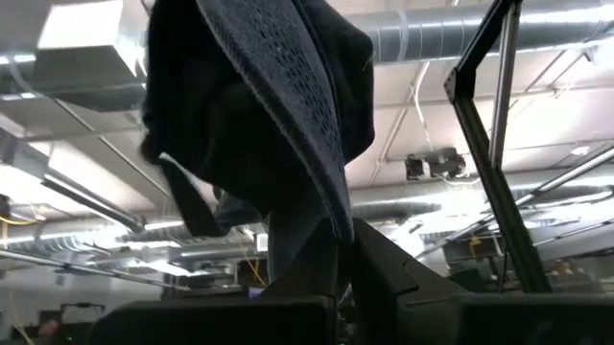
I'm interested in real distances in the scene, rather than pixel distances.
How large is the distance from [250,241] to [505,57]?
442.2 centimetres

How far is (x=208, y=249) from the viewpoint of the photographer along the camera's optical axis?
462.2 centimetres

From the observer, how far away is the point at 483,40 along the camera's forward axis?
23.03 inches

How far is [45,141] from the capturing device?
115.51 inches

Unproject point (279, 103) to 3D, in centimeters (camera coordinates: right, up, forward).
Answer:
(-0.7, 1.8, 7.8)

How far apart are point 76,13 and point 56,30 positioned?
13.4 centimetres

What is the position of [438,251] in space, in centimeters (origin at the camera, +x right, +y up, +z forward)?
(196.8, -115.0, 470.7)

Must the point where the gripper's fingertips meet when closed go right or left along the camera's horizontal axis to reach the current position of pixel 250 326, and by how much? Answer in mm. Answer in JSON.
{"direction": "left", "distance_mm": 17}

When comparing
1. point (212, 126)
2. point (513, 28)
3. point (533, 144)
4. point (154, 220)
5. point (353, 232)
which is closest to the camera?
point (353, 232)

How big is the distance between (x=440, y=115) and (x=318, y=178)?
3.29 m

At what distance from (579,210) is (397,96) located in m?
3.37

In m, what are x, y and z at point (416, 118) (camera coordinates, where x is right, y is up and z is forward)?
(1.073, 0.576, 3.100)

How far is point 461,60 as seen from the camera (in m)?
0.65

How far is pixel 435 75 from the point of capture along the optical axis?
8.492 ft

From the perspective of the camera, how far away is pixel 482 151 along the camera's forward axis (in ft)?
2.12

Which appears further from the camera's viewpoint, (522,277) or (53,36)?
(53,36)

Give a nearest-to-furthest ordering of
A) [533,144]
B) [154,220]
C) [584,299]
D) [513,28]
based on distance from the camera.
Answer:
[584,299] < [513,28] < [533,144] < [154,220]

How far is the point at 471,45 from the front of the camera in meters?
0.61

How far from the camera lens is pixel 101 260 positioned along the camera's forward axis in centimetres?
430.5

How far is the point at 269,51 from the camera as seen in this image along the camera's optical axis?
82mm

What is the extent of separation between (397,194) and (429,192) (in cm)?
41.3

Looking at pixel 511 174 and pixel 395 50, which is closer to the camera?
pixel 395 50

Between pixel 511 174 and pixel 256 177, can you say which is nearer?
pixel 256 177

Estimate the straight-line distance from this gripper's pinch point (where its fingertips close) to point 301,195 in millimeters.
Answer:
20

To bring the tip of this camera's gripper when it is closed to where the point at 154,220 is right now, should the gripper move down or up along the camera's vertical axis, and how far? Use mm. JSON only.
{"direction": "down", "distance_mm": 562}

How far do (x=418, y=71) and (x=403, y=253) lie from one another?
276.6cm

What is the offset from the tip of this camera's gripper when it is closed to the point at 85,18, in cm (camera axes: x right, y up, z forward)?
(-118.7, 84.8, 151.0)
